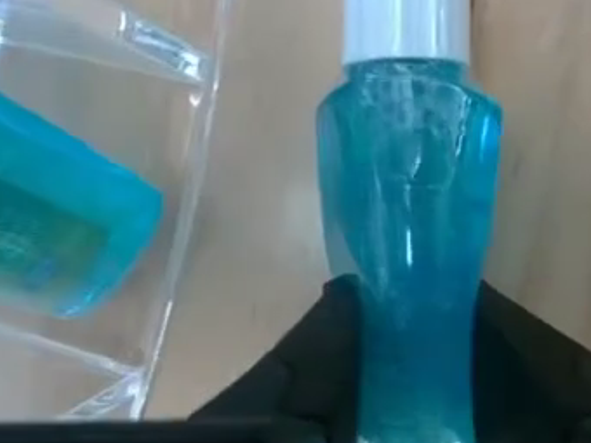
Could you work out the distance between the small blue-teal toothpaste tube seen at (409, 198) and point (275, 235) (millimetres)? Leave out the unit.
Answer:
38
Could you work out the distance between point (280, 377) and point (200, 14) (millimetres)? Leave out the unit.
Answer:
86
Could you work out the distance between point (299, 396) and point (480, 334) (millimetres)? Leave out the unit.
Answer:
35
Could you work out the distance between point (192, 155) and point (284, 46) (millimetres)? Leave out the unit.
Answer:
31
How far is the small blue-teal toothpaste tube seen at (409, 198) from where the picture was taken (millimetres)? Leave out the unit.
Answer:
91
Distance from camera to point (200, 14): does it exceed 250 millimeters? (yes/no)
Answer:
no
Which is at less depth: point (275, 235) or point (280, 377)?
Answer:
point (280, 377)
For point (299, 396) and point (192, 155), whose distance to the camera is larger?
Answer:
point (192, 155)
